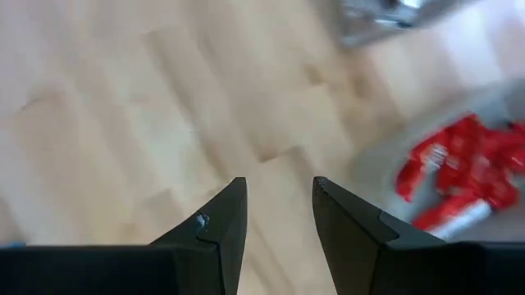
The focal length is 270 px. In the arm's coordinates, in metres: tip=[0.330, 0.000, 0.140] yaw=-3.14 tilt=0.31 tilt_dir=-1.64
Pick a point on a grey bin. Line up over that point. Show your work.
Grey bin: at (496, 102)
Spot straight below the gripper: (269, 157)
Error right in the image ≈ 0.229 m
Error up in the image ≈ 0.056 m
Image right, in the arm's axes = (cos(yaw), sin(yaw)) = (cos(-3.14), sin(-3.14)) = (-1.000, -0.002)
Image up, in the arm's axes = (-sin(yaw), cos(yaw)) = (0.002, -1.000)
Move = error right * image right + error up * image up = 0.229 * (-1.000, -0.002) + 0.056 * (0.002, -1.000) = (-0.229, -0.056) m
Goal = tip + move = (0.330, 0.000) + (-0.229, -0.056) = (0.101, -0.056) m
Distance to move = sqrt((-0.229)^2 + (-0.056)^2) = 0.236 m
Already lined up (within 0.02 m)? 0.236 >= 0.02, so no
